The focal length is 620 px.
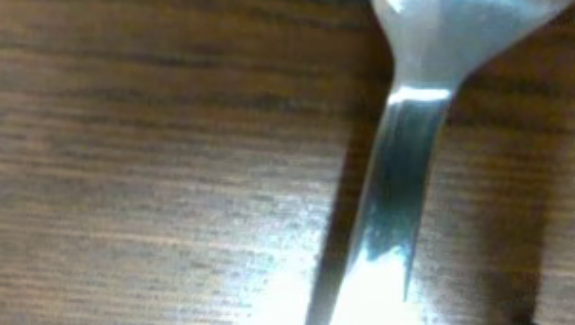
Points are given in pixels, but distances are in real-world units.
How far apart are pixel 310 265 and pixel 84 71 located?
0.043 metres

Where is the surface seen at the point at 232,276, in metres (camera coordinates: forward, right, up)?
(0.092, -0.008, -0.017)

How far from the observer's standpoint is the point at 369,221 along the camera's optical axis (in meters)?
0.088

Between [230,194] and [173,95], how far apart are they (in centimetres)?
1.6

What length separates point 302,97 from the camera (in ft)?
0.262

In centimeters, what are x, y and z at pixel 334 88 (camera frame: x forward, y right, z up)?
(8.0, 0.6, 1.0)

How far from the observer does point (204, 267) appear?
0.090m

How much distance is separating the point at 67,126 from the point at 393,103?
0.042 meters

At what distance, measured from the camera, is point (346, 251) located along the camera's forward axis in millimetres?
92

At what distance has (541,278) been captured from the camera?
0.098 m

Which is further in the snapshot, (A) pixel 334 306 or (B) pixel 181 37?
(A) pixel 334 306

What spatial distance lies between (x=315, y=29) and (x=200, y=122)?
0.062ft

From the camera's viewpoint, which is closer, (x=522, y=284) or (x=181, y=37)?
(x=181, y=37)

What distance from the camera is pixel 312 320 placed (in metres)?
0.097

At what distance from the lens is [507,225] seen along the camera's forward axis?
0.093 m

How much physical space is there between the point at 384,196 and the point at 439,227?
0.011m

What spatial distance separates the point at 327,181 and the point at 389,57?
0.019 metres

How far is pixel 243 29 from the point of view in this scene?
0.246 ft

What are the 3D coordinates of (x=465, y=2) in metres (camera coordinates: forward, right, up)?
(0.073, 0.020, 0.018)

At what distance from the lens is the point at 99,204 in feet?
0.275
